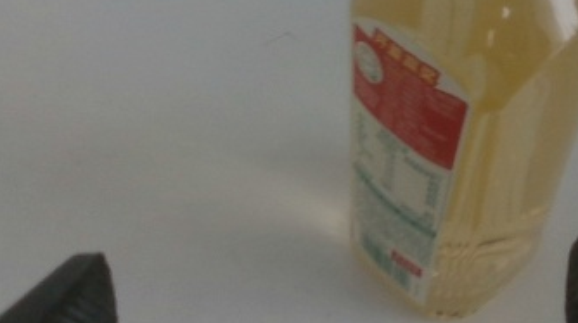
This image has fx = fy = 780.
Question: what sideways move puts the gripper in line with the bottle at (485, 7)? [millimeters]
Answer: Roughly 34 mm to the right for the bottle at (485, 7).

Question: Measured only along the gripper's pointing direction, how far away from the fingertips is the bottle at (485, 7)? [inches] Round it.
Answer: About 3 in along the axis.

